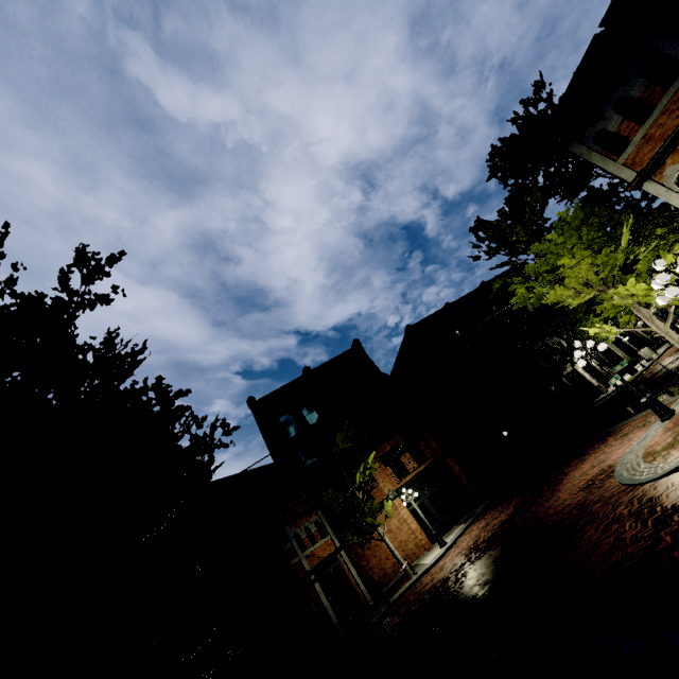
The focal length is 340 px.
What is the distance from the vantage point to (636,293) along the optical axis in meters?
11.2

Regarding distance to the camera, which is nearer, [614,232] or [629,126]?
[629,126]

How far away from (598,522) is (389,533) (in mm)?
15870

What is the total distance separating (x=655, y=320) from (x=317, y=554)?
19712 millimetres

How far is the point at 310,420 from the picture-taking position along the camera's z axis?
26.4m

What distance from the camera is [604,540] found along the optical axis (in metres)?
7.80

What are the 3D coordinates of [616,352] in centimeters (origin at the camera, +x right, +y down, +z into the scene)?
(2574, 123, 3150)

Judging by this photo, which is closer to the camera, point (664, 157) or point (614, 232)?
point (664, 157)

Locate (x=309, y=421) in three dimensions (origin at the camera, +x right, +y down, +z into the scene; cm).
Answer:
(-235, 638, 2634)

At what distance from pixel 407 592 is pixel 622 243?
17.9 m

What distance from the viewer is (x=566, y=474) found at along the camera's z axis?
1518cm

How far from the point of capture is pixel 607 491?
33.7ft

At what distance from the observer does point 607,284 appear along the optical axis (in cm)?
1267

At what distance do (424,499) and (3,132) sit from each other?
11605 cm

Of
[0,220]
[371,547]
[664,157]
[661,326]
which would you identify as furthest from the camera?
[0,220]

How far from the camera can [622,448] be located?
1284cm

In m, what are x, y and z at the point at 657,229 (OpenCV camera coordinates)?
(16.77, -5.80, 17.92)

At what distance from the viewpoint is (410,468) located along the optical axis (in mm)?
23250

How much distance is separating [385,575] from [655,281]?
68.6 feet

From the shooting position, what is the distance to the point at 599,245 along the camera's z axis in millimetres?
12344

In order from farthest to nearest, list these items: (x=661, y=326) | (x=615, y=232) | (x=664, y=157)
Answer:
(x=615, y=232), (x=661, y=326), (x=664, y=157)

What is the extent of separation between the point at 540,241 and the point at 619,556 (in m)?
11.1

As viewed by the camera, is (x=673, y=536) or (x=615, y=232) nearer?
(x=673, y=536)
